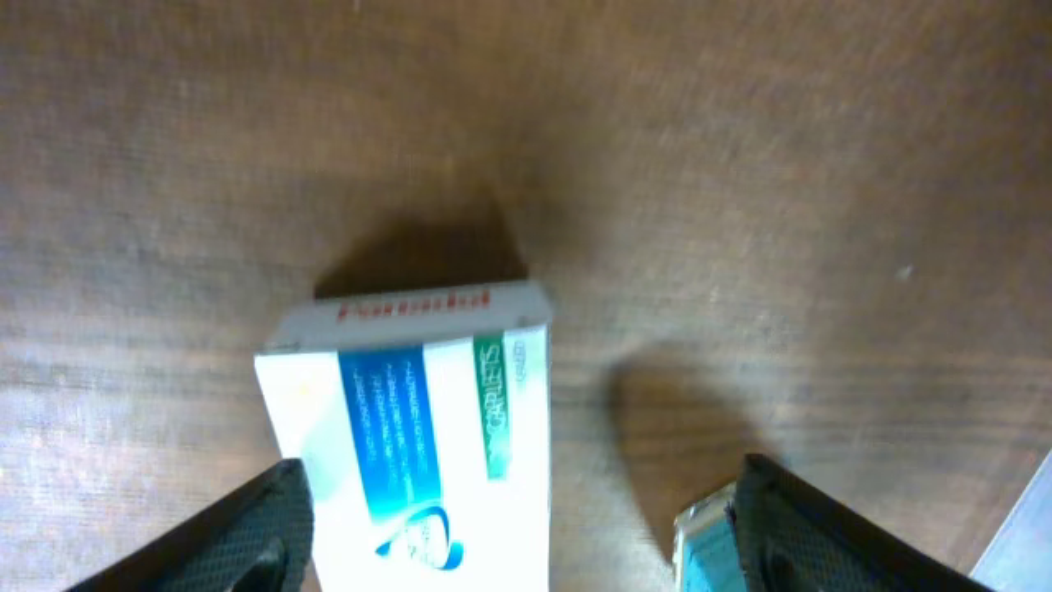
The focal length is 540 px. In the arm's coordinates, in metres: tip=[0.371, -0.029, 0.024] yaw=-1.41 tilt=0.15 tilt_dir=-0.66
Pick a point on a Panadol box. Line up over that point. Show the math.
Panadol box: at (403, 375)
Spot straight below the gripper: (520, 455)
Gap right in the picture ≈ -0.021 m
Gap up in the picture ≈ 0.019 m
Picture right, in the arm's axes = (cos(yaw), sin(yaw)) = (cos(-1.41), sin(-1.41)) = (0.160, -0.987)
Picture up, in the arm's axes = (-sin(yaw), cos(yaw)) = (0.987, 0.160)
Move = gap right · picture right + gap up · picture up = -0.021 · (0.160, -0.987) + 0.019 · (0.987, 0.160) = (0.015, 0.024) m
New position = tip + move = (0.371, -0.029) + (0.015, 0.024) = (0.386, -0.005) m
Distance to move = √(0.015² + 0.024²) = 0.028 m
Lined up before moving (within 0.02 m)? 0.028 ≥ 0.02, so no
